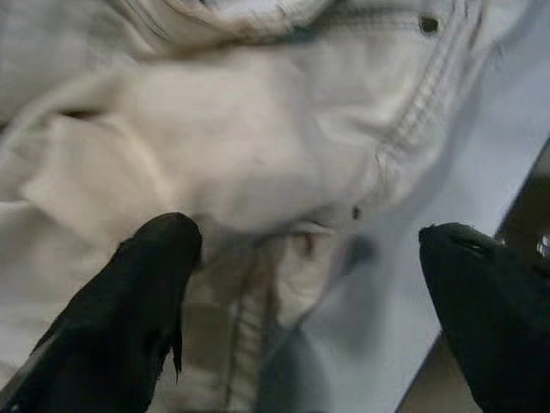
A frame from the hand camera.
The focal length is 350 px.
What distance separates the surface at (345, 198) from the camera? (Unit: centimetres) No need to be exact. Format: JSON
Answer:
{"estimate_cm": 12}
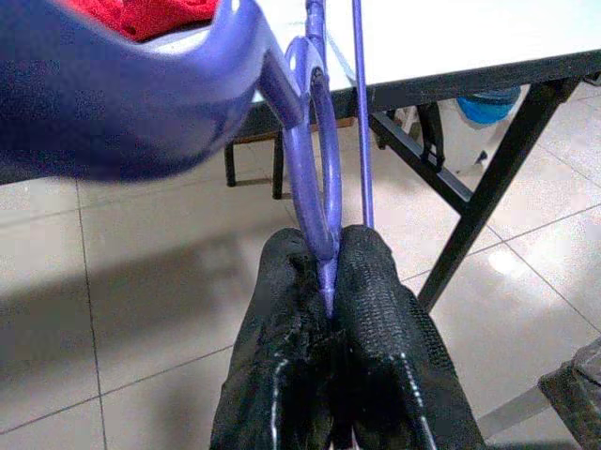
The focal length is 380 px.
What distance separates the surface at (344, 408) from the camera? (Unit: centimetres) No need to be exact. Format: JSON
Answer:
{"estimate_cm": 6}
